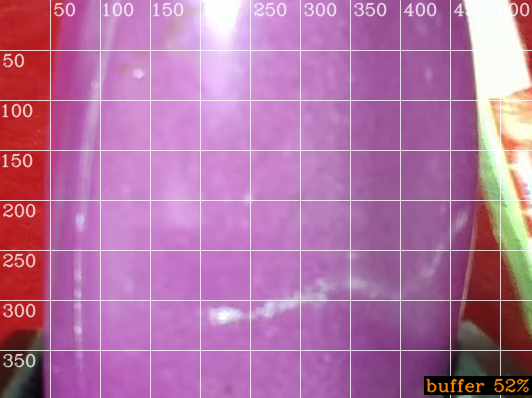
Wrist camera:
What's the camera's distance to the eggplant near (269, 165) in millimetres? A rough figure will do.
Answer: 74 mm.
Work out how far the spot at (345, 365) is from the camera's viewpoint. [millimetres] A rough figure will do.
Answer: 84 mm.
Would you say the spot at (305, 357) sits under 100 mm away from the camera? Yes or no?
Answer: Yes.
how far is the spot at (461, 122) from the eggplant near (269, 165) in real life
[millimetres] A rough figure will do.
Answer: 28 mm.
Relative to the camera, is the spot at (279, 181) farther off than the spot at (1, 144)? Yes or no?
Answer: No.
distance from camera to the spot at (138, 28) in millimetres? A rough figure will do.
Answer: 73 mm.
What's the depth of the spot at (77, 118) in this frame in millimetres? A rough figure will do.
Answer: 78 mm.
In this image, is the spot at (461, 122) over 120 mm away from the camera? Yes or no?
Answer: No.
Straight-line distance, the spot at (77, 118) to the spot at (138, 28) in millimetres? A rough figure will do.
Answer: 13 mm.
